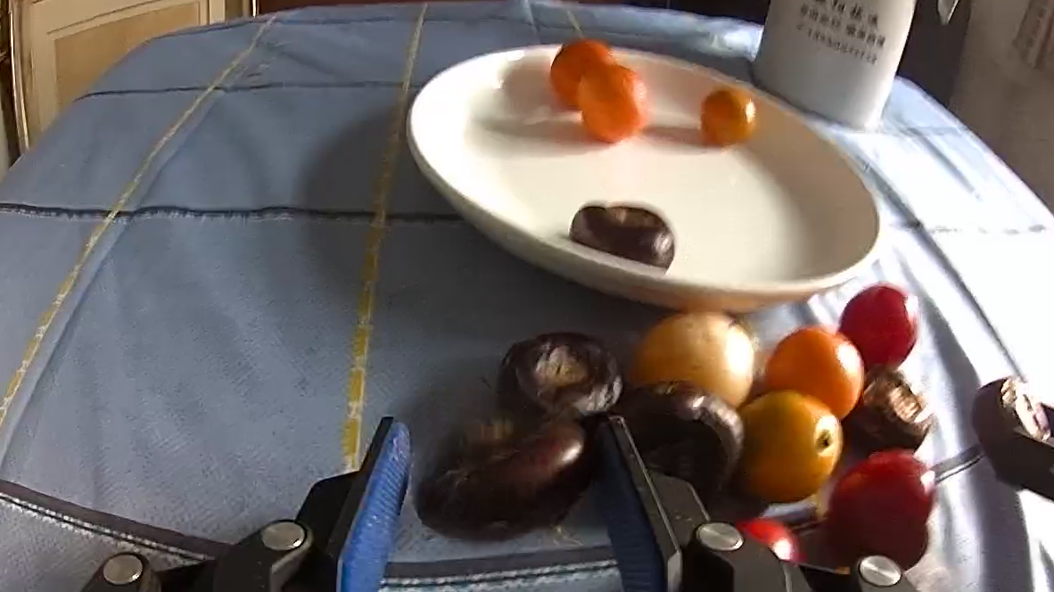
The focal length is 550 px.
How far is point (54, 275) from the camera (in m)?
0.211
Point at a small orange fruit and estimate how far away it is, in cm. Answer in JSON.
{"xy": [574, 59], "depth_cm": 32.0}
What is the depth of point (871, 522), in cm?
12.5
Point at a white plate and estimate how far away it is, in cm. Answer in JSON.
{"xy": [772, 220], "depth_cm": 27.2}
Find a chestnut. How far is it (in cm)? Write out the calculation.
Pixel: (629, 232)
Edge pixels: (575, 215), (674, 244)
Size in pixels = √((674 − 575)² + (244 − 215)²) = 103 px
Real size ≈ 4.1 cm
Distance from the camera = focal length × real size ÷ size in pixels = 550 × 4.1 ÷ 103 = 21.9 cm
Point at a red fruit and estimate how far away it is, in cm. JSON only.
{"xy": [881, 316], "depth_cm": 19.1}
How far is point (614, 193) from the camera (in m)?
0.277
